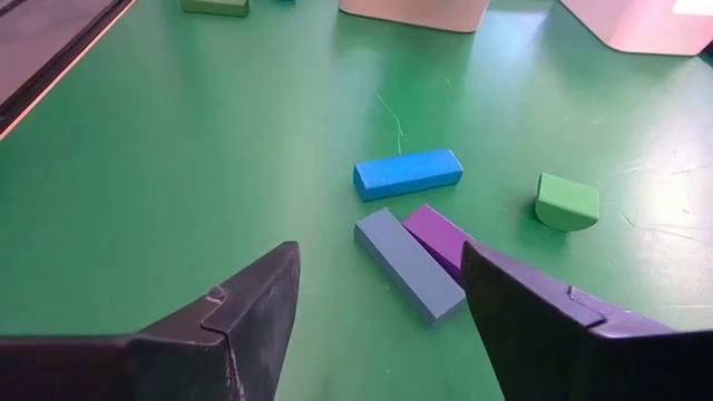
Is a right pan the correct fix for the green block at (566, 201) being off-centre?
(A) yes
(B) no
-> A
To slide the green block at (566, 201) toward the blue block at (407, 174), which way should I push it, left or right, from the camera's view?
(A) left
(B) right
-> A
